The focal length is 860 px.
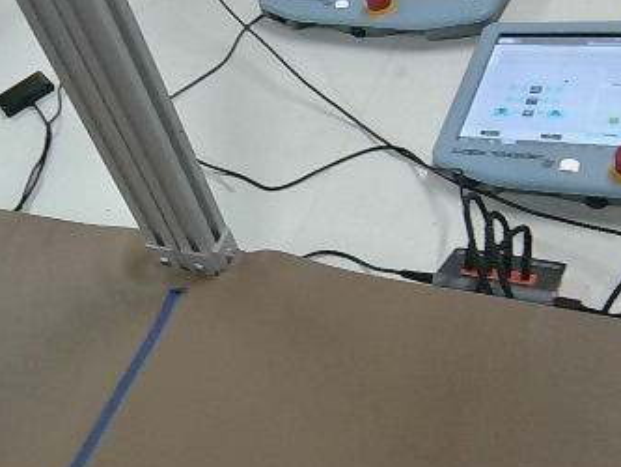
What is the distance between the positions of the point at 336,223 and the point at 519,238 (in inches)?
6.77

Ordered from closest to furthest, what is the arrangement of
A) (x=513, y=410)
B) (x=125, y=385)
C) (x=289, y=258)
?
1. (x=513, y=410)
2. (x=125, y=385)
3. (x=289, y=258)

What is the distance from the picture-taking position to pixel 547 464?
0.516 m

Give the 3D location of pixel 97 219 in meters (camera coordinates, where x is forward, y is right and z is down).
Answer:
(0.924, -0.232, -0.016)

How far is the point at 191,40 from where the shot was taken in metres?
1.113

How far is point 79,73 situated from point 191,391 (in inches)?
9.16

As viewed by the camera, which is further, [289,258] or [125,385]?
[289,258]

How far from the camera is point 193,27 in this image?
1132 mm

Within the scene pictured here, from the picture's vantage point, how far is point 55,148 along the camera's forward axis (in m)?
1.028

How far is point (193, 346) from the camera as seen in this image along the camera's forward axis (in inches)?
24.94

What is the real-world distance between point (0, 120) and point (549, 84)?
673 mm

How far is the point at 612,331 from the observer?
0.566 metres

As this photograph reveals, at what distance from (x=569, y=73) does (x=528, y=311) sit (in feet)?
1.137

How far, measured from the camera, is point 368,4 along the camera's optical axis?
995mm

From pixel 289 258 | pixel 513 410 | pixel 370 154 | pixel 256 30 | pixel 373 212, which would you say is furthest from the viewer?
pixel 256 30

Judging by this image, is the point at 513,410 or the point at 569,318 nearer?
the point at 513,410

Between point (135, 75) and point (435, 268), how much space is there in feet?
1.107

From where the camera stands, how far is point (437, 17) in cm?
96.5

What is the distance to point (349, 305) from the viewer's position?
62.6 cm

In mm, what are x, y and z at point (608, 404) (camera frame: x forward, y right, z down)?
(534, 178, 103)

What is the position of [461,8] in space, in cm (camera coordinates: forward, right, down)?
(96.4, 16.1, -24.2)

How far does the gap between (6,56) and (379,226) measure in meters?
0.674

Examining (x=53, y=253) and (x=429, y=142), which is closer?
(x=53, y=253)
